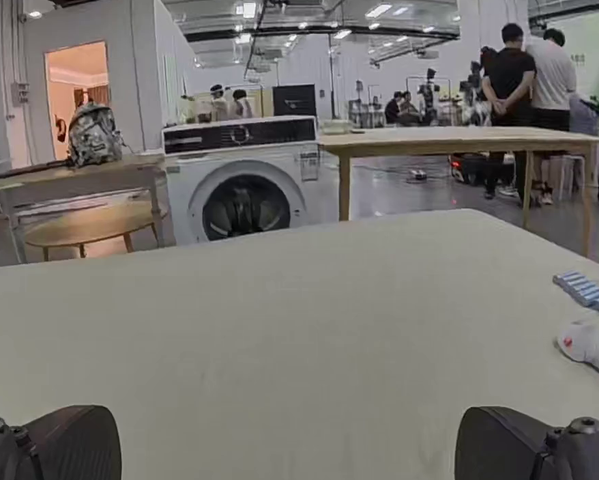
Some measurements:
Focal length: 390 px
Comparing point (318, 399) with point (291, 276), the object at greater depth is point (291, 276).
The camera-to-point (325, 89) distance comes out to eight hundred six centimetres.
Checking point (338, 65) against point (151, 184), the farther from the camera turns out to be point (338, 65).
